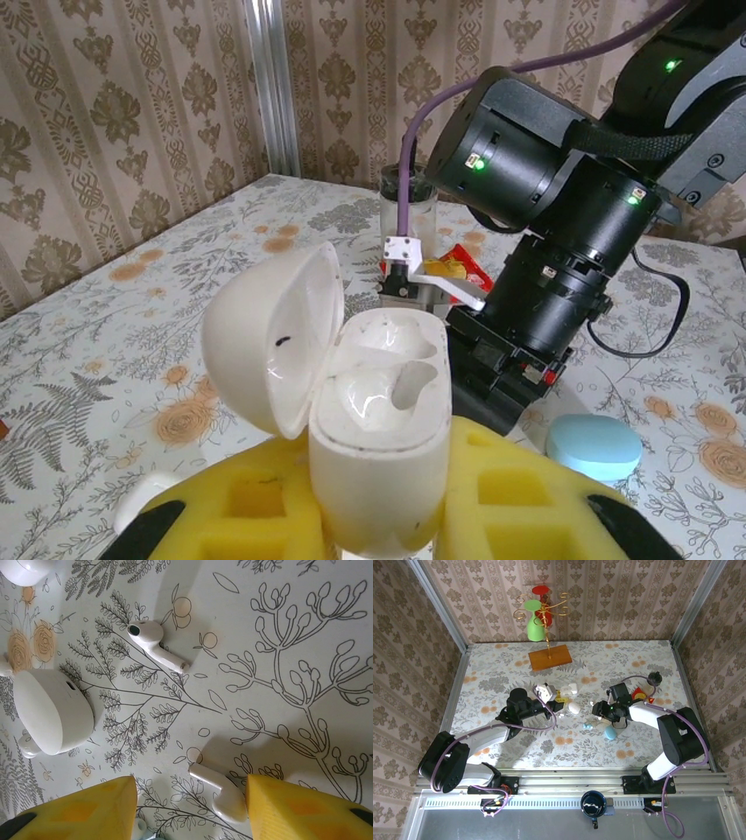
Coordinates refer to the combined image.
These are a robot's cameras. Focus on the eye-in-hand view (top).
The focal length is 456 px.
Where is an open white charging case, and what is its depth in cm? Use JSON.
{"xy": [379, 455], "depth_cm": 5.6}
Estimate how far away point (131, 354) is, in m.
0.422
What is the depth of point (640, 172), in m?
0.222
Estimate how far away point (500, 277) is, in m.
0.275
